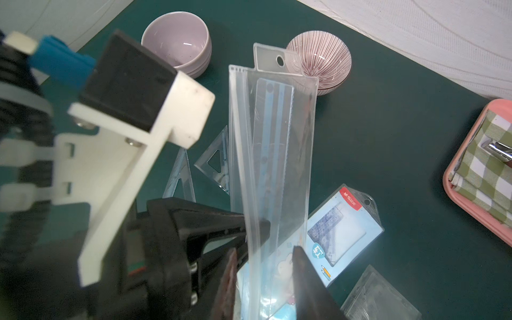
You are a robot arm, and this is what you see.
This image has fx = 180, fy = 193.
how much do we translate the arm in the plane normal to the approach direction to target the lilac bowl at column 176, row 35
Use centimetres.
16.4 centimetres left, 12.7 centimetres up
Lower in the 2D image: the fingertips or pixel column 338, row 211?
the fingertips
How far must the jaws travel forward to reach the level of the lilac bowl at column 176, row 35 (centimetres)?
about 33.0 centimetres
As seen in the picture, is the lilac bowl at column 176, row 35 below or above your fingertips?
above
